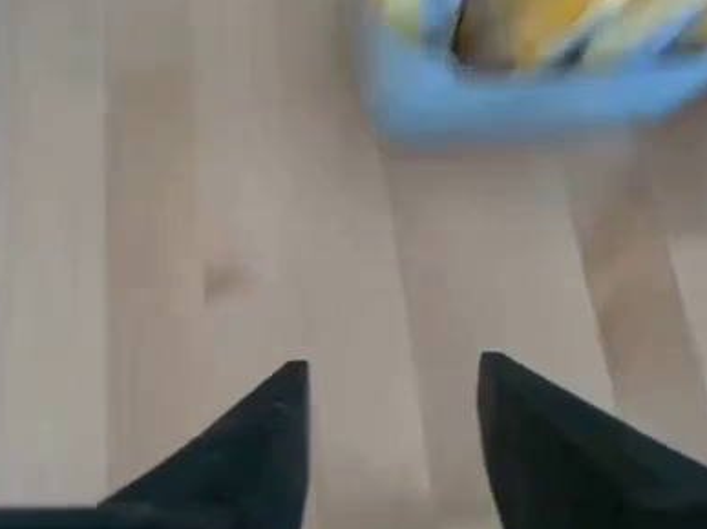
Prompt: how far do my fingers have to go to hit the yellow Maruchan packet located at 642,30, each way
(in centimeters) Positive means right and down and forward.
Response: +12.0, -7.4, +17.7

